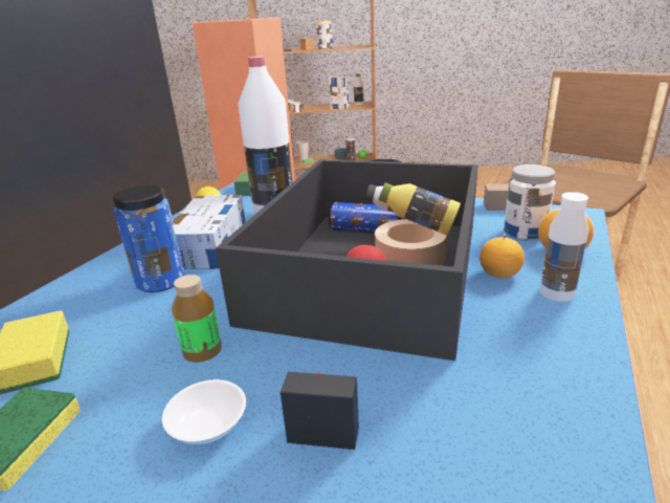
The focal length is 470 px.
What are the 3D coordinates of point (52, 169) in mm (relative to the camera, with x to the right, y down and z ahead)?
(-582, -170, 976)

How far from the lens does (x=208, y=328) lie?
57.0cm

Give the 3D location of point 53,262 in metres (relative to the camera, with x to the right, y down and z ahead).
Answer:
(-0.598, 0.023, 1.006)

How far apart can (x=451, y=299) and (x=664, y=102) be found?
1.700m

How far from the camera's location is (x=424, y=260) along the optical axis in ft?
2.378

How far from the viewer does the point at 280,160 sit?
2.982ft

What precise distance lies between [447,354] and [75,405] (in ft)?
1.365

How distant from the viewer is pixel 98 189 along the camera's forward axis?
108.5cm

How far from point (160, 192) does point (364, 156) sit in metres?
2.205

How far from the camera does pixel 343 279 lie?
1.819 feet

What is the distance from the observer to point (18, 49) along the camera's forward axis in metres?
0.882

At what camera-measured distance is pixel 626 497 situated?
1.297 feet

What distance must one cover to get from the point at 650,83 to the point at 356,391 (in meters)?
1.856

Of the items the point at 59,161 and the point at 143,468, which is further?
the point at 59,161

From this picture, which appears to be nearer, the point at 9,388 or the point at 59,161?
the point at 9,388

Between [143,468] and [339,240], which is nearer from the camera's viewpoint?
[143,468]

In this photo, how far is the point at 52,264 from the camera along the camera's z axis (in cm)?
100.5
